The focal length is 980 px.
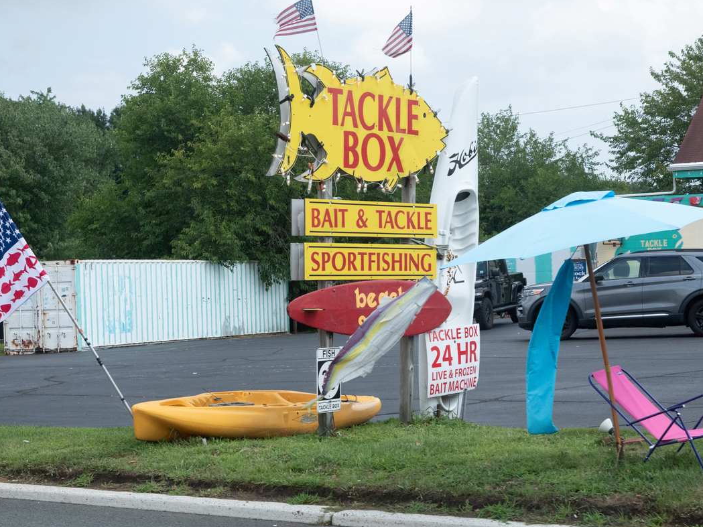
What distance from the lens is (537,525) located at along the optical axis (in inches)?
238

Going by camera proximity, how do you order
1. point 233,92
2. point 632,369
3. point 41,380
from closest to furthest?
1. point 632,369
2. point 41,380
3. point 233,92

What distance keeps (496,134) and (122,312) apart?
151ft

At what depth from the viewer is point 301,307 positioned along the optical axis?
8.93m

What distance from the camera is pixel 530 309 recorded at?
21.4m

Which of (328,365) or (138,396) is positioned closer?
(328,365)

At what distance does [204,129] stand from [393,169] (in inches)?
1076

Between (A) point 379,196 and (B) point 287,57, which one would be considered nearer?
(B) point 287,57

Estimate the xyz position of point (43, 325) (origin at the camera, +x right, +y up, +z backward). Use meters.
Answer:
(-7.98, -1.60, -25.54)

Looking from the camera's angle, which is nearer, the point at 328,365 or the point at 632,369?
the point at 328,365

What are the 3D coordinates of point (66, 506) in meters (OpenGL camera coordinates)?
(-2.17, -1.86, -7.50)

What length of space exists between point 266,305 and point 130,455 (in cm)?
2334

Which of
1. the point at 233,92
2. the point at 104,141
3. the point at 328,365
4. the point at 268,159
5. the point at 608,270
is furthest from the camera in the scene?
the point at 104,141

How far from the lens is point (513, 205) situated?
55744 millimetres

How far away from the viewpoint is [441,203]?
414 inches

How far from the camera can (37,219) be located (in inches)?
1754

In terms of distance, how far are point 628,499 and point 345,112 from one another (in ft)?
15.8

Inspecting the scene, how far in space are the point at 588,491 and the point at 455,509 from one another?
2.93ft

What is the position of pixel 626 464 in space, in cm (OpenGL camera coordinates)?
(195, -143, -689)

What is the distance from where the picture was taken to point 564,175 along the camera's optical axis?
58.7 metres

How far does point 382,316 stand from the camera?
799 cm

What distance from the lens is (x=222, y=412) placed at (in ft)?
29.3

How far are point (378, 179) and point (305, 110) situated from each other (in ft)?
3.77
